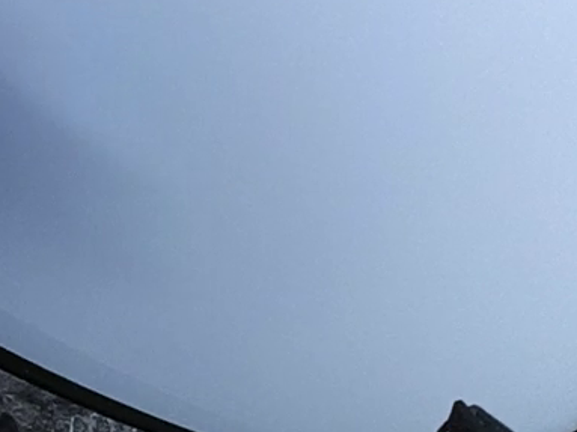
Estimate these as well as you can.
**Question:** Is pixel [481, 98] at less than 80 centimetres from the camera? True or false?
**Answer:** true

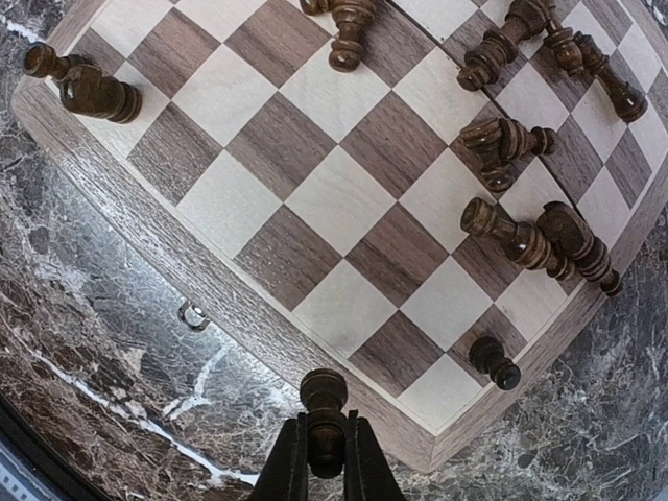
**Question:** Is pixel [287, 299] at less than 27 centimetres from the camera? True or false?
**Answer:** true

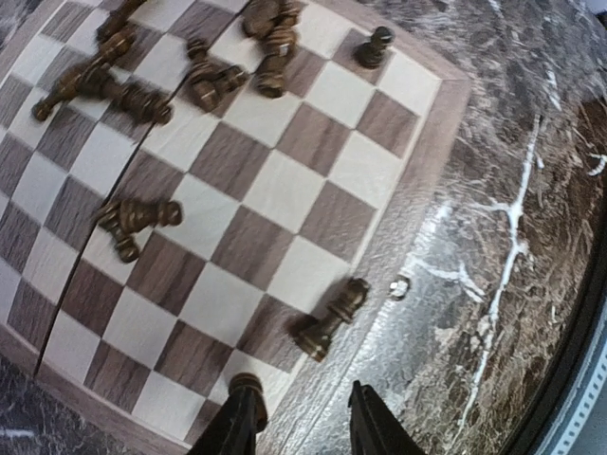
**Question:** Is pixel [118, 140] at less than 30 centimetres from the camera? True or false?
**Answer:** true

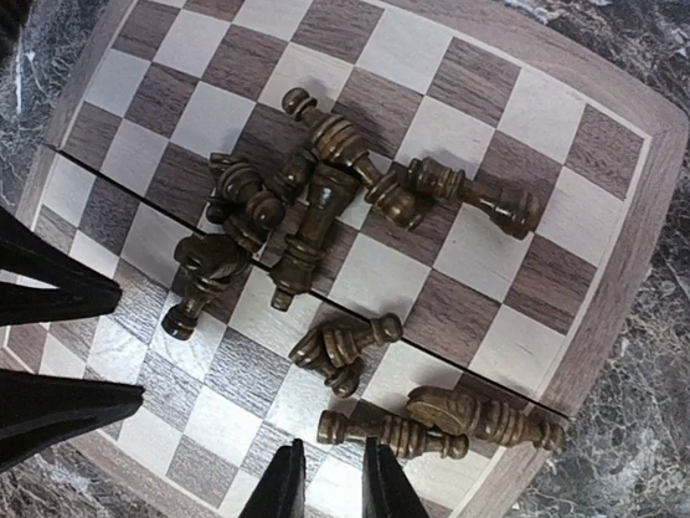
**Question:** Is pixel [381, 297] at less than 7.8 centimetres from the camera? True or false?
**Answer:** false

